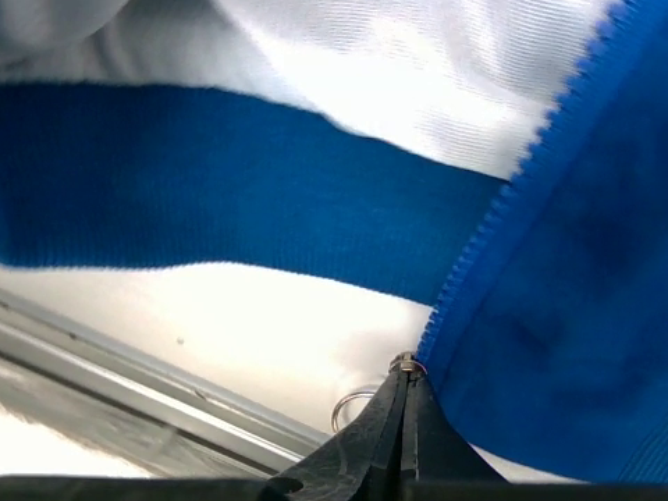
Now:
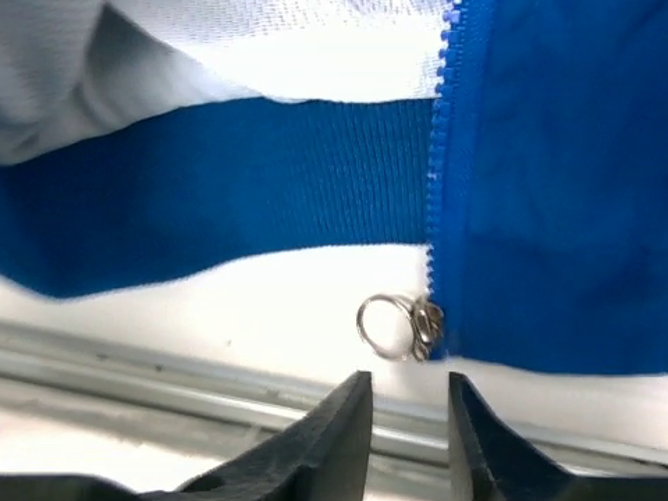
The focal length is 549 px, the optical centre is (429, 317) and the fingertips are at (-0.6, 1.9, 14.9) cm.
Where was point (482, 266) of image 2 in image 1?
[481, 344]
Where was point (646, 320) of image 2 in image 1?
[614, 438]
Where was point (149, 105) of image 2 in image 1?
[181, 73]
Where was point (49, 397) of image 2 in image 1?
out of view
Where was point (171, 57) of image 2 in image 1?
[230, 35]
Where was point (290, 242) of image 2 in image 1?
[291, 264]
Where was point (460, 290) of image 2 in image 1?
[450, 358]
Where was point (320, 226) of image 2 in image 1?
[333, 258]
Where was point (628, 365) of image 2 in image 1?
[582, 471]
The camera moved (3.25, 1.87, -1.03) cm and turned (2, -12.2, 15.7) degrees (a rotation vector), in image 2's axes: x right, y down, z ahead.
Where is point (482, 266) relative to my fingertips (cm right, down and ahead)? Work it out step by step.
Match in image 1: (481, 344)
Lens distortion: small
With the camera's turn undone = (481, 344) rotated by (-2, 12.2, -15.7) degrees = (610, 332)
Disparity in x = 610 - 482 = 128 px
Pixels from centre = 610 - 429 = 181 px
Depth = (focal length × move right - pixels from centre × move ahead) / disparity = (549 × 3.25 - 181 × (-1.03)) / 128 = (1784.25 - (-186.43)) / 128 = 1970.68 / 128 = 15.4 cm
Right of the camera = (x - centre x) × depth / focal length = (482 - 429) × 15.4 / 549 = 1.5 cm
Down from the camera = (y - centre y) × depth / focal length = (266 - 317) × 15.4 / 549 = -1.4 cm
From the fingertips = (right, down, depth) - fingertips = (1.5, -1.4, 15.4) - (-0.6, 1.9, 14.9) = (2.1, -3.3, 0.5) cm
Between the fingers? no
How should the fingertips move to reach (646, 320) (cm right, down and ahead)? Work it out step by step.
Match in image 1: (614, 438)
Lens distortion: small
With the camera's turn undone = (614, 438) rotated by (-2, 12.2, -15.7) degrees = (790, 394)
Disparity in x = 790 - 646 = 144 px
Pixels from centre = 790 - 429 = 361 px
Depth = (focal length × move right - pixels from centre × move ahead) / disparity = (549 × 3.25 - 361 × (-1.03)) / 144 = (1784.25 - (-371.83)) / 144 = 2156.08 / 144 = 15.0 cm
Right of the camera = (x - centre x) × depth / focal length = (646 - 429) × 15.0 / 549 = 5.9 cm
Down from the camera = (y - centre y) × depth / focal length = (320 - 317) × 15.0 / 549 = 0.1 cm
From the fingertips = (right, down, depth) - fingertips = (5.9, 0.1, 15.0) - (-0.6, 1.9, 14.9) = (6.5, -1.8, 0.1) cm
Between the fingers? no
